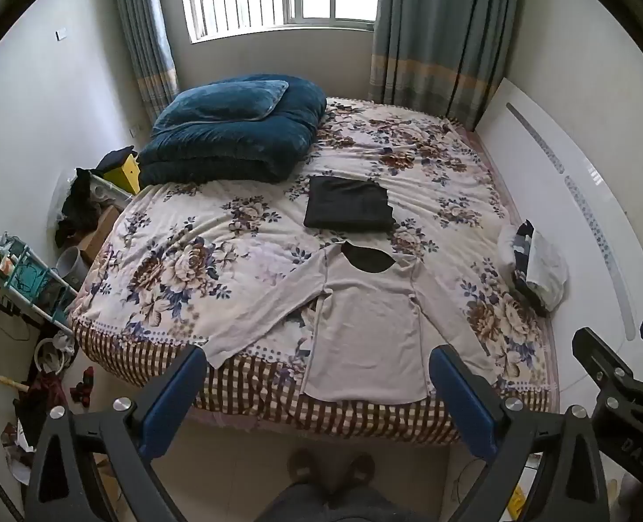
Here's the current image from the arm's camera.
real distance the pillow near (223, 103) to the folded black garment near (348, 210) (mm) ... 785
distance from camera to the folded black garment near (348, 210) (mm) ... 970
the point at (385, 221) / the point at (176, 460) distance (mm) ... 1363
